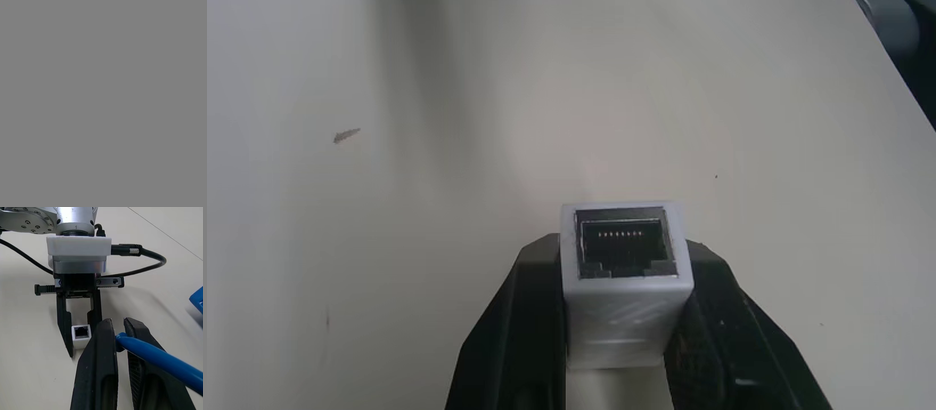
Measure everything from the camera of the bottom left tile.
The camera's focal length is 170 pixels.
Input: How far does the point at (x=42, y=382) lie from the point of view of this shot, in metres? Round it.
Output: approx. 0.18 metres
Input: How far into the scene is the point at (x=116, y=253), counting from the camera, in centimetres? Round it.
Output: approx. 16 centimetres
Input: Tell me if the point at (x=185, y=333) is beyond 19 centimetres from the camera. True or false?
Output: true
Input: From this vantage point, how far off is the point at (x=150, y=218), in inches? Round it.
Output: approx. 18 inches
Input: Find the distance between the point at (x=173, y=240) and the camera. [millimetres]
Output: approx. 391 millimetres
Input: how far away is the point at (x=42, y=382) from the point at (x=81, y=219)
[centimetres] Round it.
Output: approx. 18 centimetres
